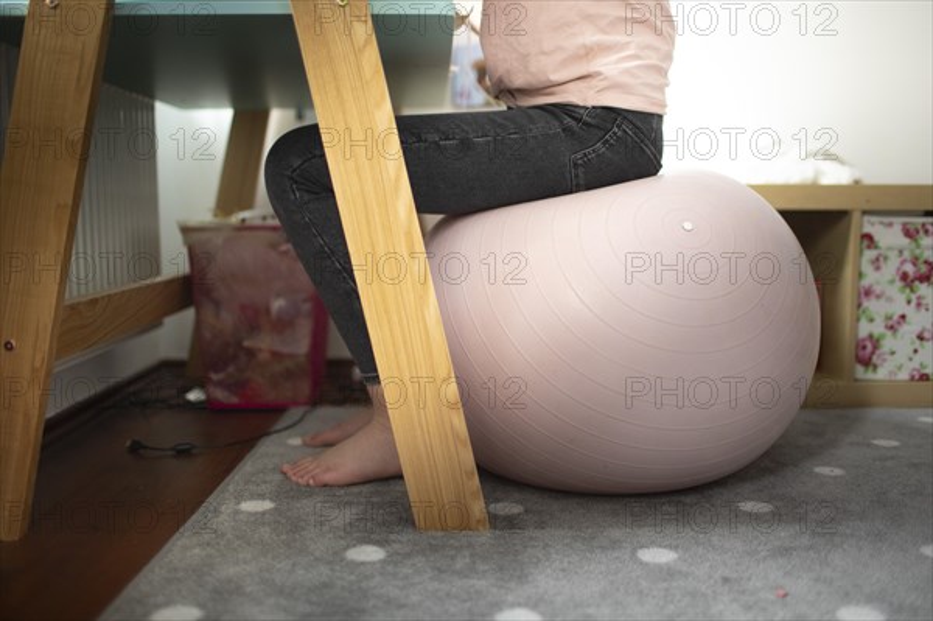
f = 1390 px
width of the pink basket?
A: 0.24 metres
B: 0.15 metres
A
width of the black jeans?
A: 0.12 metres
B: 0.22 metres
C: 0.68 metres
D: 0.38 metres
D
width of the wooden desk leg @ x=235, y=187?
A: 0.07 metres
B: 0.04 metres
A
